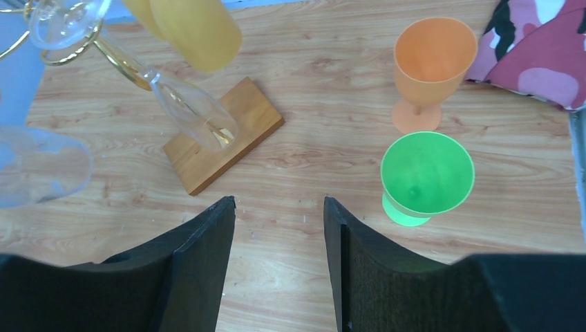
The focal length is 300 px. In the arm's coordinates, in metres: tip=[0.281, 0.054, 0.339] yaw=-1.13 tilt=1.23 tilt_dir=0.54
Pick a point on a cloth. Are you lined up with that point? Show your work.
Cloth: at (530, 61)
Going straight down, the gripper lands at: (344, 250)
Gap right in the image ≈ 0.269 m
Gap up in the image ≈ 0.236 m
Image right, in the arm's axes = (cos(yaw), sin(yaw)) = (cos(-1.13), sin(-1.13)) = (0.427, -0.904)
Image up, in the arm's axes = (-sin(yaw), cos(yaw)) = (0.904, 0.427)
Move = gap right × image right + gap up × image up = 0.269 × (0.427, -0.904) + 0.236 × (0.904, 0.427) = (0.328, -0.142) m
Target = tip + move = (0.281, 0.054) + (0.328, -0.142) = (0.609, -0.088) m
Distance to move = √(0.328² + (-0.142)²) = 0.357 m
Lined up (within 0.02 m)? 0.357 ≥ 0.02, so no
